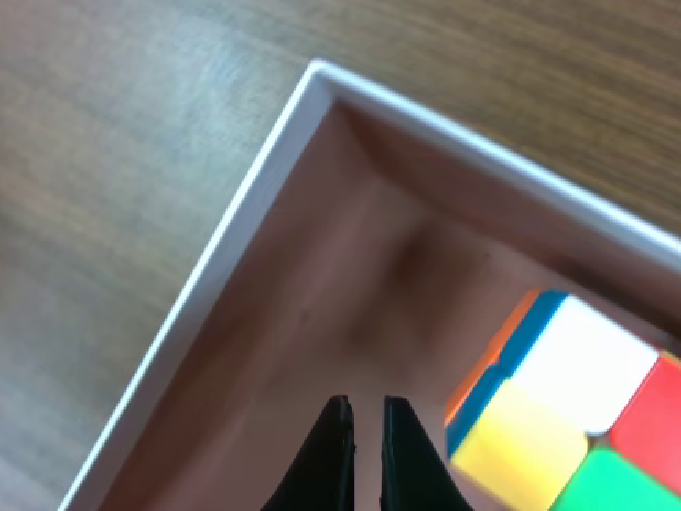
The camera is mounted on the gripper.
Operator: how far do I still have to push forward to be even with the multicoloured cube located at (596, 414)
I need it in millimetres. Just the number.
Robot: 15
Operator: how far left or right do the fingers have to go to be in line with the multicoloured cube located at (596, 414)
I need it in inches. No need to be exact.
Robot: right 2
